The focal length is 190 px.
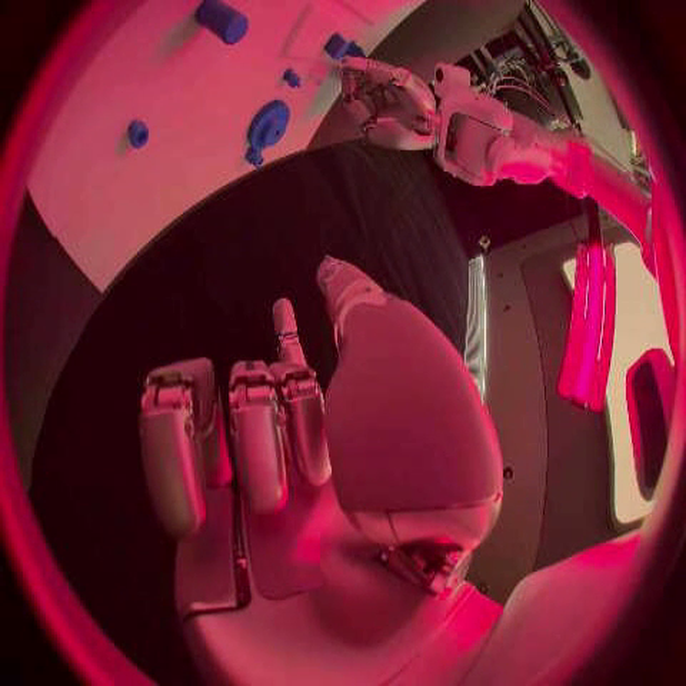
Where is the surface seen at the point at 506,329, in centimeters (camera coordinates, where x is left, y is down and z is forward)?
(-158.9, -9.9, 140.6)

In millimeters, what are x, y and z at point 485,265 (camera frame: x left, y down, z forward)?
(-1919, -811, 2009)

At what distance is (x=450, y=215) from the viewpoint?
83.80 inches

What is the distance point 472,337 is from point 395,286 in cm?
122.8

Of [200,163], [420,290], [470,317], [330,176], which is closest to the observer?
[200,163]

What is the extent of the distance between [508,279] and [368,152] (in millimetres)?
1868

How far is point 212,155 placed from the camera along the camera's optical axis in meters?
0.148

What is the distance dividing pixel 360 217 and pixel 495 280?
1.929 meters

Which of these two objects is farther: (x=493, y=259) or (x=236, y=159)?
(x=493, y=259)

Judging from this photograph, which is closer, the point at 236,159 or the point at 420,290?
the point at 236,159

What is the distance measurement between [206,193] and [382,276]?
0.861m

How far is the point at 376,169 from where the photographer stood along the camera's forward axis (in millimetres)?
1120

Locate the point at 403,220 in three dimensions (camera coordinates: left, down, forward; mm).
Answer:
(-462, -690, 1215)

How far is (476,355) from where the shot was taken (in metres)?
1.526

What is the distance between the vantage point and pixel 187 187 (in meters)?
0.154

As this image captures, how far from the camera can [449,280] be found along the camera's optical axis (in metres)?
1.598

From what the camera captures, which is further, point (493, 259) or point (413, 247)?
point (493, 259)

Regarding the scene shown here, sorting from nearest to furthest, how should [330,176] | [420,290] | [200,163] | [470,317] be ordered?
[200,163], [330,176], [420,290], [470,317]

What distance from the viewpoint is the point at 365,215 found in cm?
93.9

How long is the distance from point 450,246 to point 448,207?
28.49 inches

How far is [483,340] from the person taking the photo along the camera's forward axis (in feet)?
5.069

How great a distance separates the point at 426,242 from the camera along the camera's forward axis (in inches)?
55.15

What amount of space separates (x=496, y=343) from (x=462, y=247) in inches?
51.48
